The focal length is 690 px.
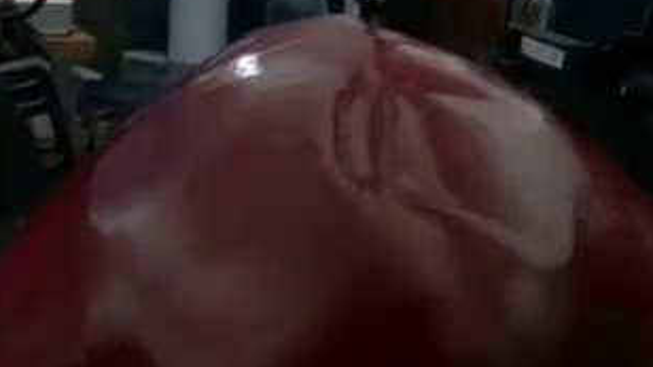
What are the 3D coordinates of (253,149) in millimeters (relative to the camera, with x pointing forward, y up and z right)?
(72, 4, -8)

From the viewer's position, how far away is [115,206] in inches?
2.81

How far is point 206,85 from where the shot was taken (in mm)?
79

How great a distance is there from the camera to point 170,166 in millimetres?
73

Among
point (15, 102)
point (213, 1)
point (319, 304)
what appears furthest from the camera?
point (213, 1)

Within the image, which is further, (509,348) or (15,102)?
(15,102)

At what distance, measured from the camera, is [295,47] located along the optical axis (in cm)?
8.3

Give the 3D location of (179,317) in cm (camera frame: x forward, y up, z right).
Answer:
(6.5, -1.3, -1.4)

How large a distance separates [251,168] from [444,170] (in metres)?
0.02

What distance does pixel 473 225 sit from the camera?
2.81 inches

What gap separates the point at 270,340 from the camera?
0.208 feet

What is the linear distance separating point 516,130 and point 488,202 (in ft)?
0.04

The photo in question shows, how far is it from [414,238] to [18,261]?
0.04m

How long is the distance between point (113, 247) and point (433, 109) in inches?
1.49

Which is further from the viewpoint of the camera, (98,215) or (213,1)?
(213,1)

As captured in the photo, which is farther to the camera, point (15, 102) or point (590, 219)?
point (15, 102)

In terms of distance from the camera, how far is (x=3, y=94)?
0.882ft

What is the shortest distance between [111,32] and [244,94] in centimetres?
392.5

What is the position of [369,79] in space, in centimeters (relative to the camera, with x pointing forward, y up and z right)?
(7.8, 1.1, 0.5)

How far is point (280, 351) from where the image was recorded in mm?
63

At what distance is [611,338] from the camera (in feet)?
0.23

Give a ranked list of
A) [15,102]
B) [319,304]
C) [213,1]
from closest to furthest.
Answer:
[319,304] < [15,102] < [213,1]
